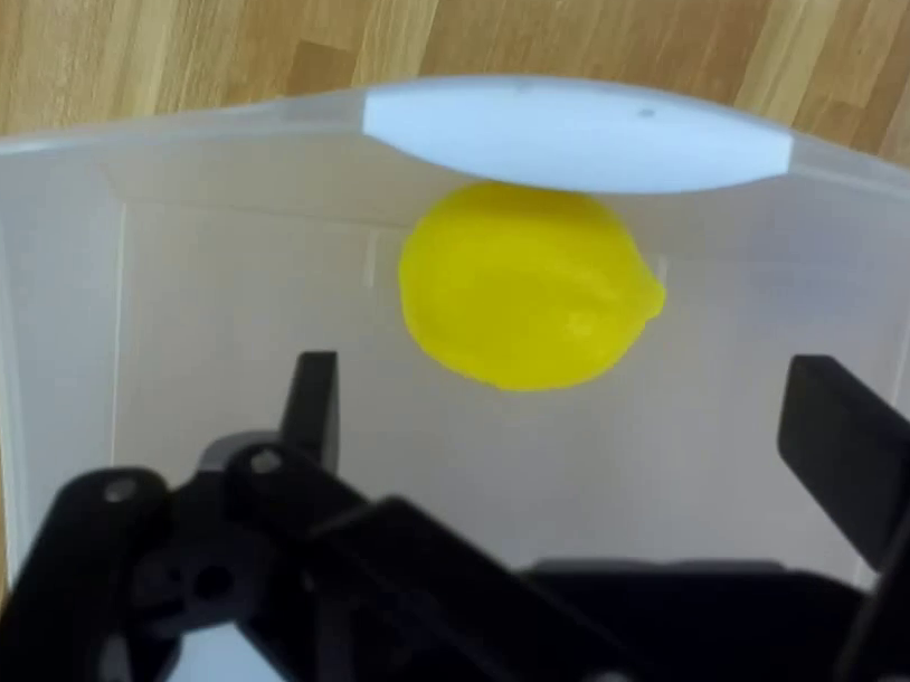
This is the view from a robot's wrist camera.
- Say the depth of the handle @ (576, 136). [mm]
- I'd say 153 millimeters.
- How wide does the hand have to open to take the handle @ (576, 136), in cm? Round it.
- Approximately 2 centimeters.
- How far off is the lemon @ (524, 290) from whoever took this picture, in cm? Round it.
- Maybe 20 centimeters.
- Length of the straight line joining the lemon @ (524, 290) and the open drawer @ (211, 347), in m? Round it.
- I get 0.10 meters.
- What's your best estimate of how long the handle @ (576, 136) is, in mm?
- I make the handle @ (576, 136) about 81 millimeters.
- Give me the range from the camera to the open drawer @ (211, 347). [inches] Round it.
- 9 inches.
